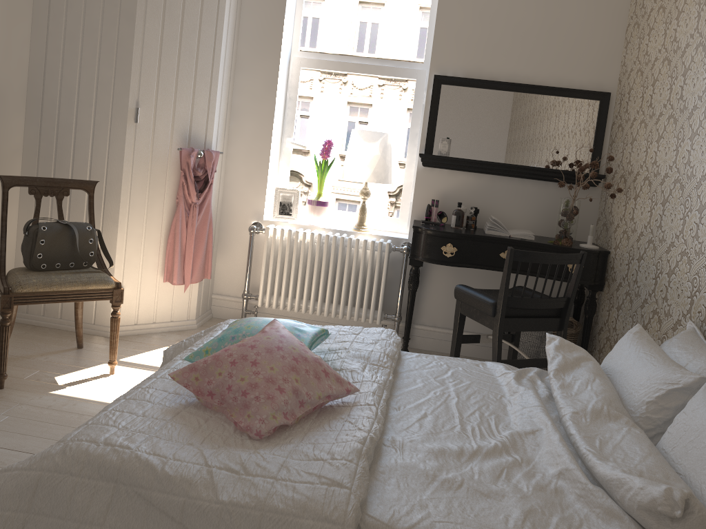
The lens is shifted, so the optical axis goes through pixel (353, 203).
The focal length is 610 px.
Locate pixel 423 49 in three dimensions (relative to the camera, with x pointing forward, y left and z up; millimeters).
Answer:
(4053, -471, 1023)

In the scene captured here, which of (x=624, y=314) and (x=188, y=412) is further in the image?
(x=624, y=314)

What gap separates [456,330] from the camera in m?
3.14

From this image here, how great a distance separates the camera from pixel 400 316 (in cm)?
380

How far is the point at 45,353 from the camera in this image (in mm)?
3105

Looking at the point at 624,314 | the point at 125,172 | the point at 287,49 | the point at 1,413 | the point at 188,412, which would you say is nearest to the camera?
the point at 188,412

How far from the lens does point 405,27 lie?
4057mm

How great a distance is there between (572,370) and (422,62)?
2532mm

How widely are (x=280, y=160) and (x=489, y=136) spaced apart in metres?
1.42

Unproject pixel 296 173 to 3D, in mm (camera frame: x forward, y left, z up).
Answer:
(4184, 386, 207)

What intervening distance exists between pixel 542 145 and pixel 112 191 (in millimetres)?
2545

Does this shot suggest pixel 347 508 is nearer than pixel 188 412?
Yes

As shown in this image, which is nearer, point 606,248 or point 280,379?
point 280,379

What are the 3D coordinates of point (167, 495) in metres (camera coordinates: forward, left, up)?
(1.23, 0.37, -0.59)

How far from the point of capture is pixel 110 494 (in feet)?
4.11

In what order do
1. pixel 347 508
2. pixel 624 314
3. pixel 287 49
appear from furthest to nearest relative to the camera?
pixel 287 49
pixel 624 314
pixel 347 508

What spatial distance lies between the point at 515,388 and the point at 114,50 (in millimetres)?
2709

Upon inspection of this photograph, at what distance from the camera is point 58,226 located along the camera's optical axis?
2865mm

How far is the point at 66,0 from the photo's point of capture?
3.36 meters

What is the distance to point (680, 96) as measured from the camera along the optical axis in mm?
2690

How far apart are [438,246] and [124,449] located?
7.68ft

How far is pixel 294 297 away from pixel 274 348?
7.47 feet

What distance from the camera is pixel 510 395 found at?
1954mm
